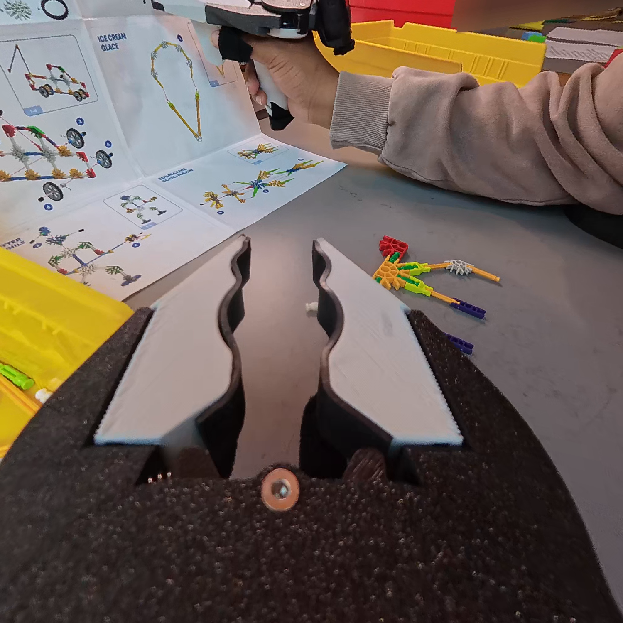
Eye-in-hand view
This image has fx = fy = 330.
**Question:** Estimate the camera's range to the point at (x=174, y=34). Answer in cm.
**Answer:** Maybe 32.4 cm.

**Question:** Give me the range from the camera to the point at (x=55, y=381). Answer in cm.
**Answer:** Roughly 17.0 cm from the viewpoint.

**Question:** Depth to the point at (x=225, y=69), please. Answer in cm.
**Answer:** Estimated at 38.3 cm.

